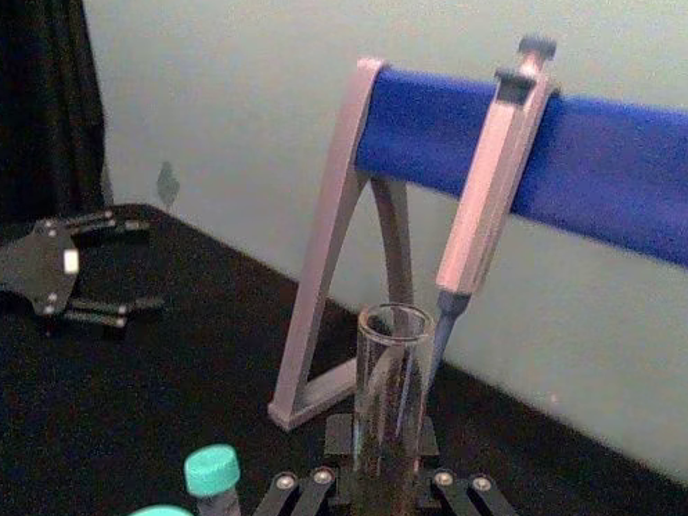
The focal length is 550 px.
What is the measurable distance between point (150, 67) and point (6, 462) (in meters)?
0.58

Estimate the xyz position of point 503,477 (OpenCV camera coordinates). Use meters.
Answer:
(0.116, 0.160, 0.391)

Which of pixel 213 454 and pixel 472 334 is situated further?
pixel 472 334

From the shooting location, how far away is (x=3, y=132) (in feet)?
2.92

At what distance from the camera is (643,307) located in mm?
388

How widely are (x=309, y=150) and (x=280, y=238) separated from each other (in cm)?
13.0

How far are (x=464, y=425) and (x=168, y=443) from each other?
9.16 inches

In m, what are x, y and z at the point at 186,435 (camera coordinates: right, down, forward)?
(-0.120, 0.136, 0.417)

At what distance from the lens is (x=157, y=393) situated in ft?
1.51

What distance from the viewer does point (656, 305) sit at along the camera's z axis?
38.2cm

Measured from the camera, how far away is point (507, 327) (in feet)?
1.55

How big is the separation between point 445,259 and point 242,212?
469mm

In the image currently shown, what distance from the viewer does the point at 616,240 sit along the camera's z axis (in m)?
0.26

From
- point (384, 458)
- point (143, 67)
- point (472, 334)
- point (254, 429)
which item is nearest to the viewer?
point (384, 458)

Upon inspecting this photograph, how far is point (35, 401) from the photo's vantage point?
44.1 cm

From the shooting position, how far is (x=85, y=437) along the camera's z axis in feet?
1.34

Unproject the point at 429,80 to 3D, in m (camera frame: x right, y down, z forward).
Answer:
(0.054, -0.111, 0.341)

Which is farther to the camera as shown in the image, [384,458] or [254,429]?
[254,429]

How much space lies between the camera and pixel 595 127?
27.0 cm

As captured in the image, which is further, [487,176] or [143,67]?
[143,67]

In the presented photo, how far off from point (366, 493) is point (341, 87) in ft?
1.54

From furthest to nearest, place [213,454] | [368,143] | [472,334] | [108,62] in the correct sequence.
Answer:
[108,62]
[472,334]
[368,143]
[213,454]

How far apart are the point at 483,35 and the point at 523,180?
181 millimetres
